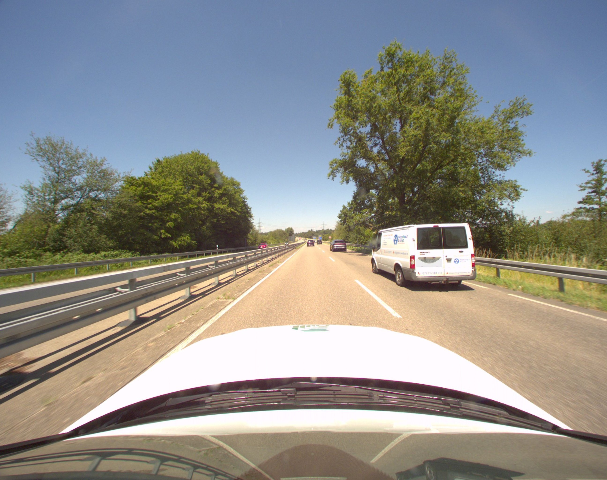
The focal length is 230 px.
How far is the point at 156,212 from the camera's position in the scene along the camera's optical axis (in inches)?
1010

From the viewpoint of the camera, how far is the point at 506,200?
1627cm

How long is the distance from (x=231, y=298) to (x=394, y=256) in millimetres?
5344

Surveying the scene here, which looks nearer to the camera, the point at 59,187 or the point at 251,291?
the point at 251,291

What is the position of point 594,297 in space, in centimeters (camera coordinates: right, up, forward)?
(657, -133, 520)

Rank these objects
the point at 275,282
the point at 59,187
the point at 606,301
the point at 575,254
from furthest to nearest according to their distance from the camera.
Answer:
the point at 59,187
the point at 575,254
the point at 275,282
the point at 606,301

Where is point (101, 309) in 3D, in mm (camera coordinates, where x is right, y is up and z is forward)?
(-3195, -1089, 3513)

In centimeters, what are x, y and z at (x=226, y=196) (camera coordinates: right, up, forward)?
(-1294, 660, 3610)

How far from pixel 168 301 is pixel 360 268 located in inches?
343

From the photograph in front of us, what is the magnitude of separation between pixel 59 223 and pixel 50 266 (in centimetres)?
1086

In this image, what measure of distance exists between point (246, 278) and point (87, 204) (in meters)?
19.0

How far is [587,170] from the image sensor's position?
108 ft

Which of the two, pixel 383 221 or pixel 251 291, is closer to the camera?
pixel 251 291

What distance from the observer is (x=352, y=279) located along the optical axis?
8.56 m

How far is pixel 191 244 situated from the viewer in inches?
1132

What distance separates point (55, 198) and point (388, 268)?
2629 centimetres

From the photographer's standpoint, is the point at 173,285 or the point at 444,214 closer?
the point at 173,285

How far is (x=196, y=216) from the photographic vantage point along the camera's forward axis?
30865mm

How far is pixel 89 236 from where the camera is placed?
60.6ft

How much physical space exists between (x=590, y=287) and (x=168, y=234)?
98.9 feet

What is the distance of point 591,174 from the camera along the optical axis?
32375 millimetres

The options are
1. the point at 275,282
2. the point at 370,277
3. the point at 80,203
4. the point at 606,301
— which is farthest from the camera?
the point at 80,203

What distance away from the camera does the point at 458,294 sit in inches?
237
